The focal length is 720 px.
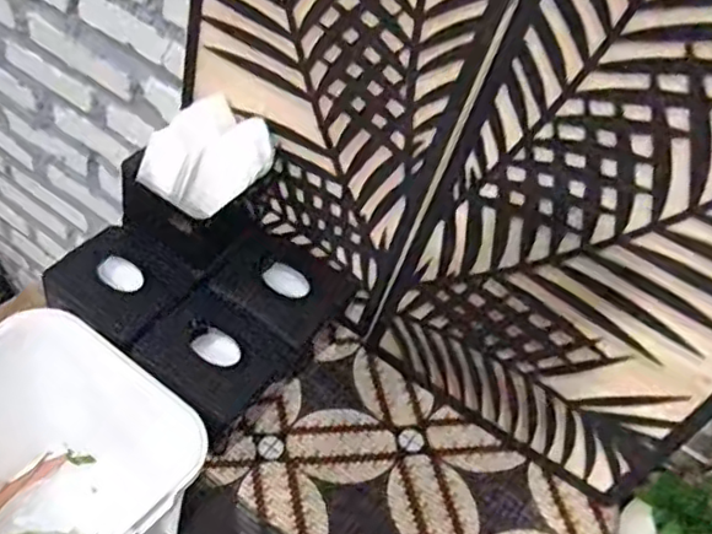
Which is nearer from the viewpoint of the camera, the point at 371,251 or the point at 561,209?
the point at 561,209

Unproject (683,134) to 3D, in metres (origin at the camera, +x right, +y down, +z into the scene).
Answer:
(0.226, -0.091, 0.580)

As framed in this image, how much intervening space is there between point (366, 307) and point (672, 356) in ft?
0.976

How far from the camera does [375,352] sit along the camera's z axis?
0.845 meters

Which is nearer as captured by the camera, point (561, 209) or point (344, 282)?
point (561, 209)

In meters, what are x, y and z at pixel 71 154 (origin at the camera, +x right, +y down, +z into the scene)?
(-0.439, -0.174, 1.078)

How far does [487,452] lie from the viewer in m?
0.786

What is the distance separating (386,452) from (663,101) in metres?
0.403

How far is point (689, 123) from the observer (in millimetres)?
574

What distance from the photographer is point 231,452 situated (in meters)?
0.705

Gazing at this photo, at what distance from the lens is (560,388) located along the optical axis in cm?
73.5

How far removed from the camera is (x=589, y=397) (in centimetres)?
72.0

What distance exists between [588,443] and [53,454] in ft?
1.716

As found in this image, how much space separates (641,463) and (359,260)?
32.6 cm

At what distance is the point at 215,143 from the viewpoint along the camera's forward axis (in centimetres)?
74.6

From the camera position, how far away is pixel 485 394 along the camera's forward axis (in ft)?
2.572

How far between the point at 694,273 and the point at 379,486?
0.335 metres

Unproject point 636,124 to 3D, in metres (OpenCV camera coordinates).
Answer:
(0.199, -0.101, 0.592)

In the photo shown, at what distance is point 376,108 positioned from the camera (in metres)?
0.687

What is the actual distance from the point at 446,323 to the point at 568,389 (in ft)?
0.429
